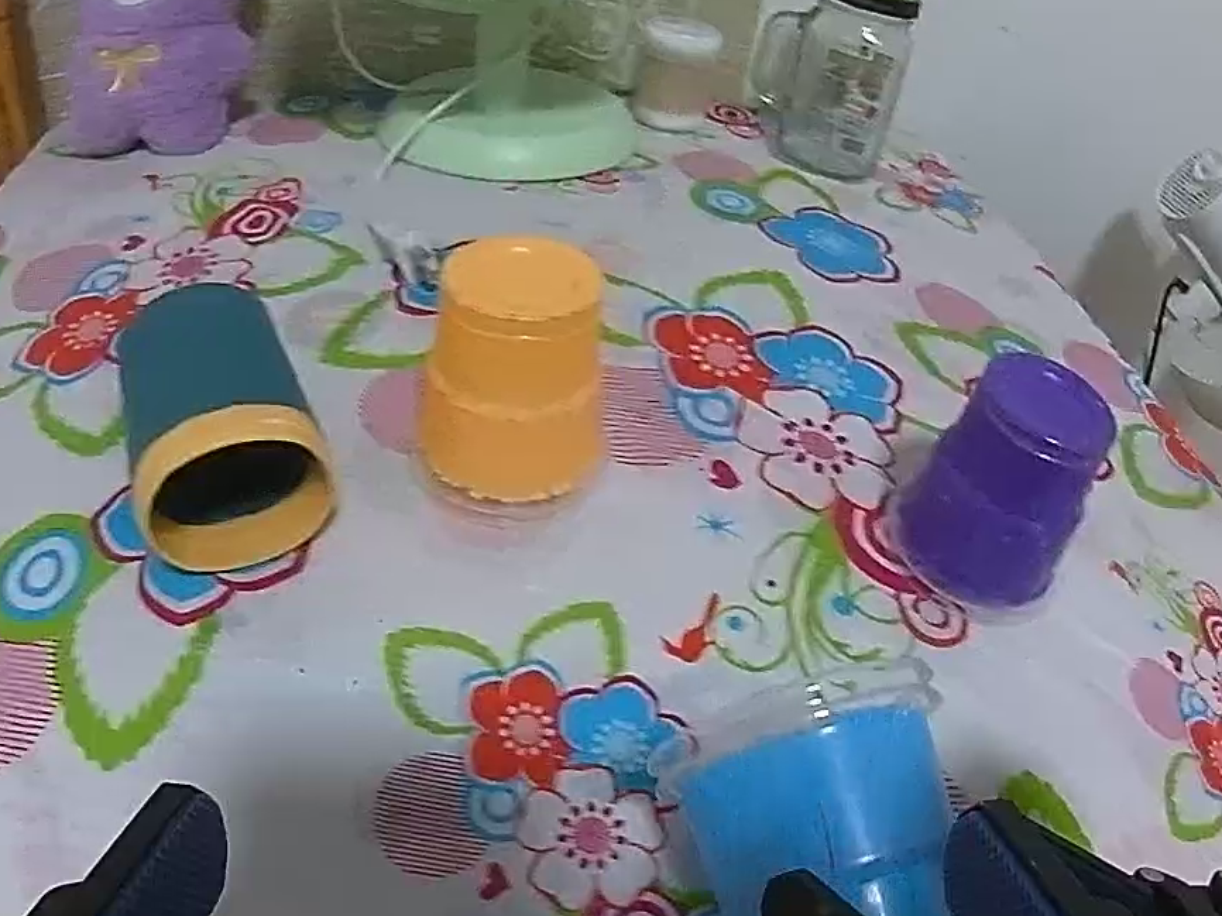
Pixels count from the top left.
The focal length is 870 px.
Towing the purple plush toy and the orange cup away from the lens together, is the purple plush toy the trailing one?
no
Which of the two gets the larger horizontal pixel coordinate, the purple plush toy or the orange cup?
the orange cup
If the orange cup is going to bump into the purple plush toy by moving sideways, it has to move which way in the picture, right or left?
left
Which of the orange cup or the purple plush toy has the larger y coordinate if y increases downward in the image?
the orange cup
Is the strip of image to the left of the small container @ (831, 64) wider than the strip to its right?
yes
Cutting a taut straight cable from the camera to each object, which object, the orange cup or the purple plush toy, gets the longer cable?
the purple plush toy
